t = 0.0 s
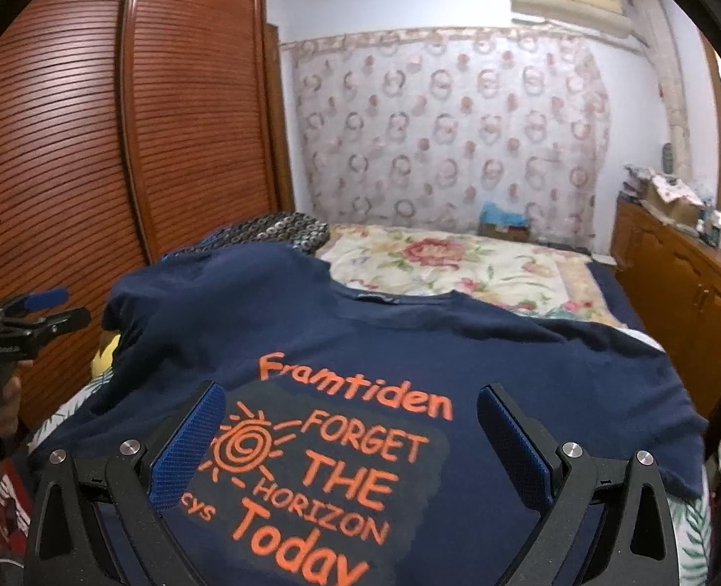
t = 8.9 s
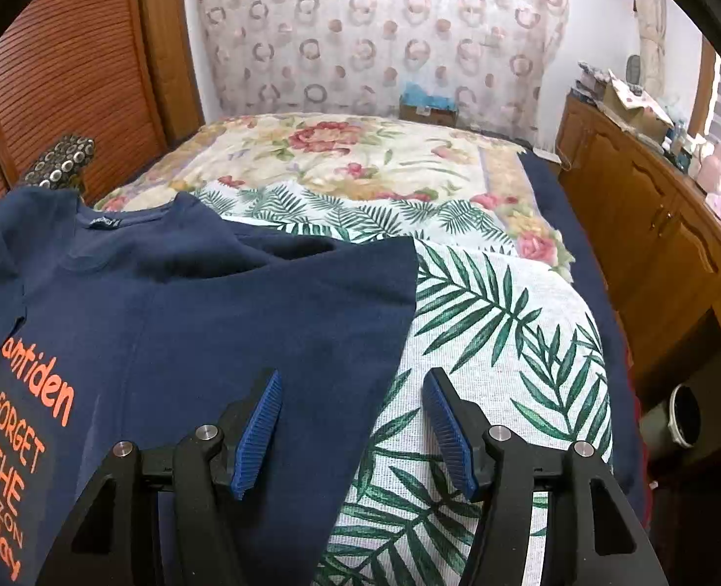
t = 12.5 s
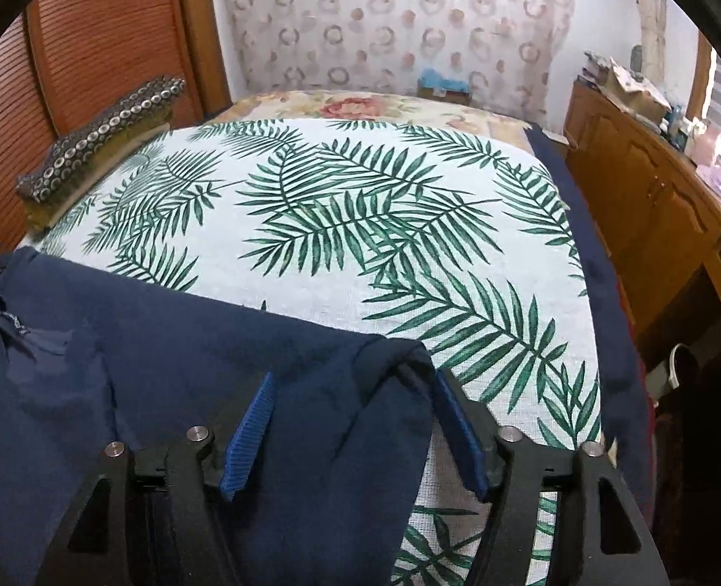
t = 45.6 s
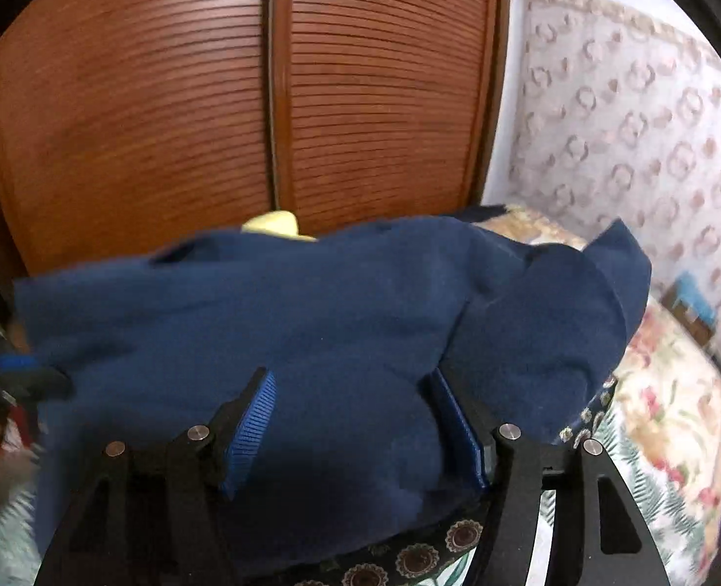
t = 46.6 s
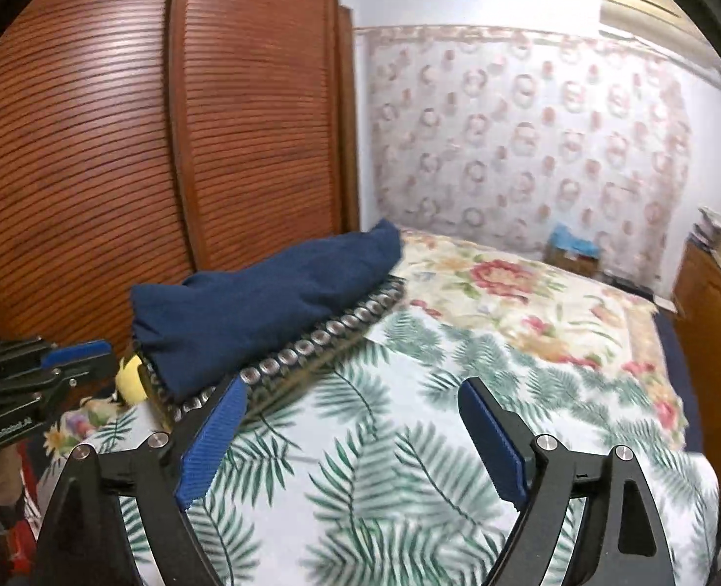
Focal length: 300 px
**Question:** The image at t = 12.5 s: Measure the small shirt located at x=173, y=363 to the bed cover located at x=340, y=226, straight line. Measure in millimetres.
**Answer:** Approx. 128 mm.

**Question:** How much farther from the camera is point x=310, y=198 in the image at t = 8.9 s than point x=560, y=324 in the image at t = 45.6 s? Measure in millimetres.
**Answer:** 566 mm.

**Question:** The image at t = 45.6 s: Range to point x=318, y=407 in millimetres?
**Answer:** Approx. 87 mm.

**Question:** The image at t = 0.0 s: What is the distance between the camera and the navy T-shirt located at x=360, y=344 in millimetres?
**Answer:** Approx. 313 mm.

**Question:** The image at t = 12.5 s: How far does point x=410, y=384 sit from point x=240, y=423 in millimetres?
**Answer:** Approx. 68 mm.

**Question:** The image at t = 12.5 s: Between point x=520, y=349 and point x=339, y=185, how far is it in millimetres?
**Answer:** Approx. 169 mm.

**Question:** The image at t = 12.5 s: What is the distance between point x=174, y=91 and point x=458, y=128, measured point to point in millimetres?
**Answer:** Approx. 935 mm.

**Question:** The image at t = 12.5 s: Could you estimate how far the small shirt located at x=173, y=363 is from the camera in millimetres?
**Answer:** Approx. 125 mm.

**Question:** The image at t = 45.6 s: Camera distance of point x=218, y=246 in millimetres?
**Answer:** Approx. 137 mm.

